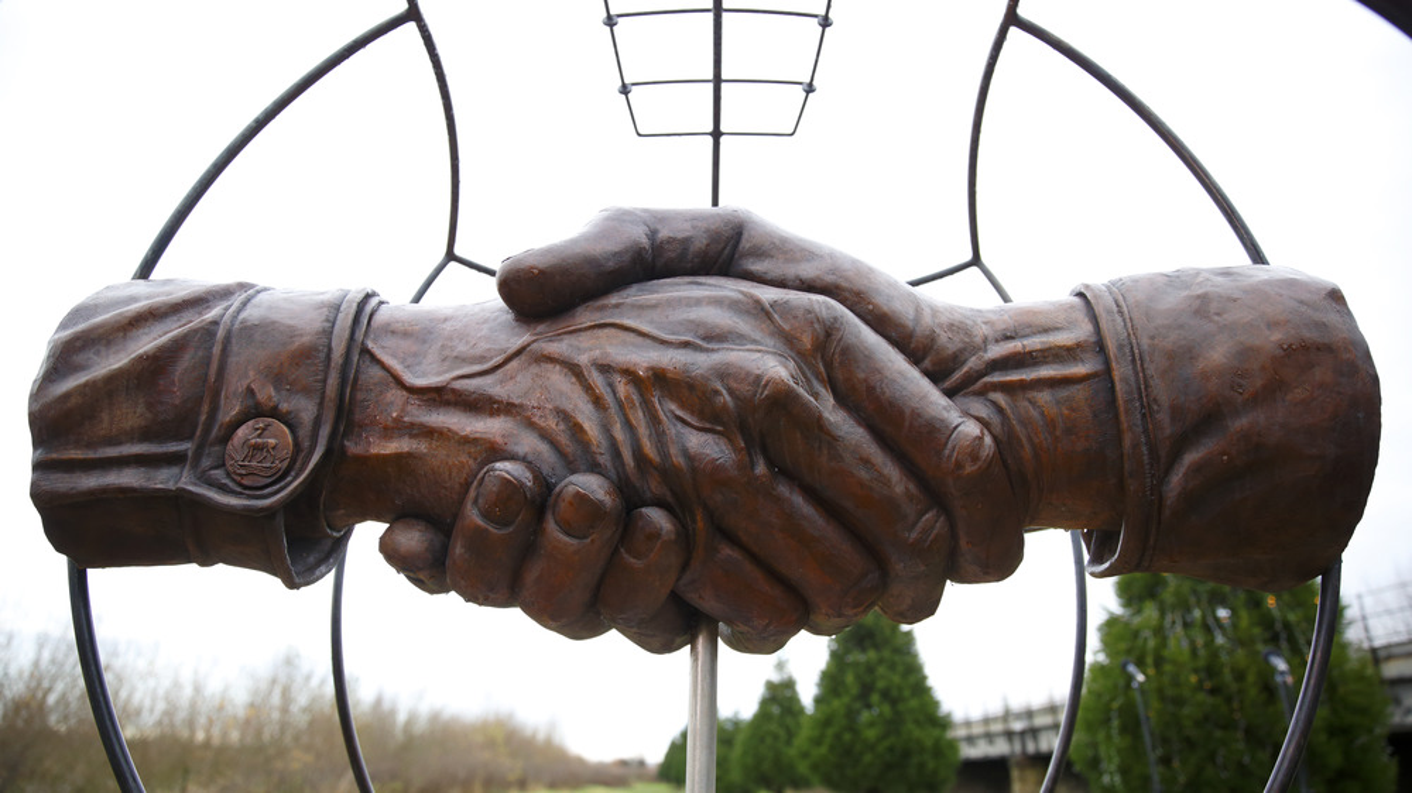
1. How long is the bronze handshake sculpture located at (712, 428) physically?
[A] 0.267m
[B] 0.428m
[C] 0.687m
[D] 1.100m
[D] 1.100m
